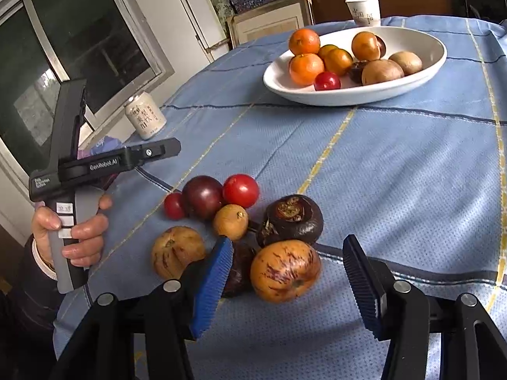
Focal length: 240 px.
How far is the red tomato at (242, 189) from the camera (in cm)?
19.5
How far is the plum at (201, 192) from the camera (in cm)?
20.3
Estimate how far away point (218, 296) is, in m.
0.091
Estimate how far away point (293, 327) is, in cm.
12.0
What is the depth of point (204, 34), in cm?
137.5
